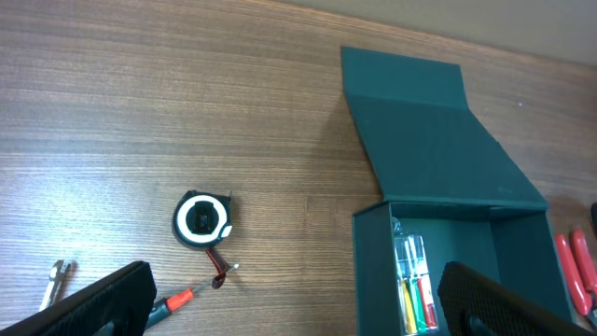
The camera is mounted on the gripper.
Side to side, the width of the tape measure is about 54 mm.
